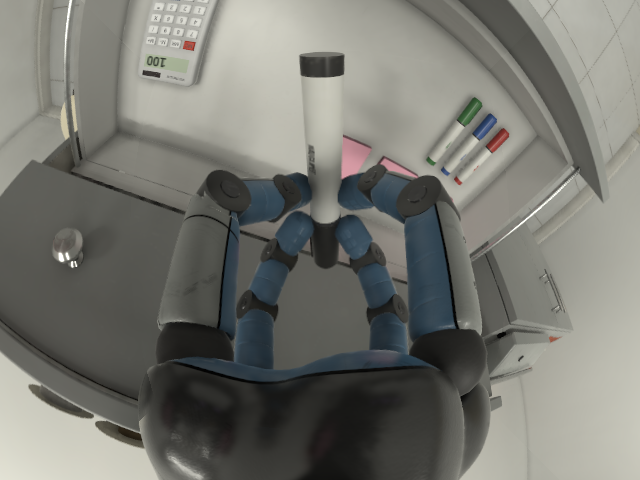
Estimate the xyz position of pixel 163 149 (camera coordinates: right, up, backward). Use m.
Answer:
(-0.268, 0.155, -0.335)

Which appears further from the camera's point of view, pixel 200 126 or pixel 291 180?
pixel 200 126

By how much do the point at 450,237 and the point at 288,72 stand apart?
31.4 centimetres

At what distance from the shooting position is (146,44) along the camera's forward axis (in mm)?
191

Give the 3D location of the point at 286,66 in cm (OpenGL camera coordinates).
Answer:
(-4.4, 22.8, -25.9)

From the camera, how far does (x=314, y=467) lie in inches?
0.78

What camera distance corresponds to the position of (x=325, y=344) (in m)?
0.22

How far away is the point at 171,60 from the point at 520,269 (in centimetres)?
86.9

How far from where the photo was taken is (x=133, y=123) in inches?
11.79

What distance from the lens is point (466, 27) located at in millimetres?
147

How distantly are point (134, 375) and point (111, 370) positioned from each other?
2.1 centimetres

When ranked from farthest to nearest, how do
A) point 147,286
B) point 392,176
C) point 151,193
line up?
point 151,193 → point 147,286 → point 392,176

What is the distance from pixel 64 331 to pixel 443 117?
0.51 meters

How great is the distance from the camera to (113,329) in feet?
0.45

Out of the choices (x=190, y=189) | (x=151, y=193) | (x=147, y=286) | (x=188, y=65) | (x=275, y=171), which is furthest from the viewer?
(x=275, y=171)

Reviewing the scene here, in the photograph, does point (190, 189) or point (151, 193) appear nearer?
point (151, 193)

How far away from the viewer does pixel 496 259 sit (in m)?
0.42

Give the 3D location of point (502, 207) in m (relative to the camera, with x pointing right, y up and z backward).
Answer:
(0.330, 0.059, -0.348)

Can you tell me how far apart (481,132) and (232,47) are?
1.254 ft

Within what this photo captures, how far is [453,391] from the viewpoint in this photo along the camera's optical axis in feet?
0.10

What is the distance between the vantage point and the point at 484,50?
0.560 feet

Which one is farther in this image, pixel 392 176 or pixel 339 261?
pixel 339 261

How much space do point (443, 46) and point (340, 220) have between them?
0.980ft
